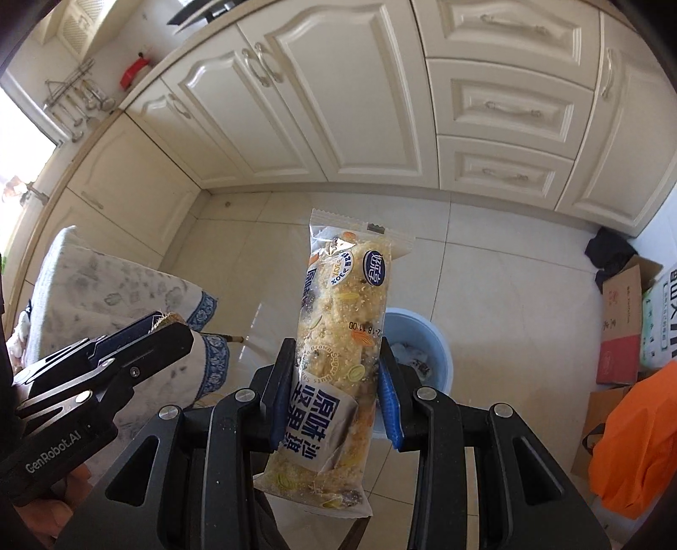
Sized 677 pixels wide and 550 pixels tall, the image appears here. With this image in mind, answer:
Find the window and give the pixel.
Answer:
[17, 139]

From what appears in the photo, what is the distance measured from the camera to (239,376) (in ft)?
2.55

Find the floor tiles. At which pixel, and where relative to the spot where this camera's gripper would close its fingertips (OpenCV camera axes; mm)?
[262, 304], offset (-232, 54, 720)

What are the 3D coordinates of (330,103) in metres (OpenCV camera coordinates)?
(-0.005, -0.440, 0.554)

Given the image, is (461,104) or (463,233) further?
(463,233)

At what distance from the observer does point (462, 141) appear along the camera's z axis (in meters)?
0.52

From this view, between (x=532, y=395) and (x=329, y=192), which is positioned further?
(x=329, y=192)

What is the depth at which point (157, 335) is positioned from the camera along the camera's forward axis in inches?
3.63

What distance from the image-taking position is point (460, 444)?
49 millimetres

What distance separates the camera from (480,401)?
20.72 inches

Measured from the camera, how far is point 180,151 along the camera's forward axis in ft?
3.01

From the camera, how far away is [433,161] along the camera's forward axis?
0.63 metres

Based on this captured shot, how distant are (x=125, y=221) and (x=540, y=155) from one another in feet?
4.81

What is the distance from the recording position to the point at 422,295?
27.18 inches

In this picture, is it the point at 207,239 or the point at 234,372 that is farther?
the point at 207,239

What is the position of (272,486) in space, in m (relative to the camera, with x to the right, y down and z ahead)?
(-0.021, 0.074, 0.069)

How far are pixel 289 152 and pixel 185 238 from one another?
74.8 cm

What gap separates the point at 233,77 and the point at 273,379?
76.3 cm

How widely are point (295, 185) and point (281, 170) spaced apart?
9.5 centimetres
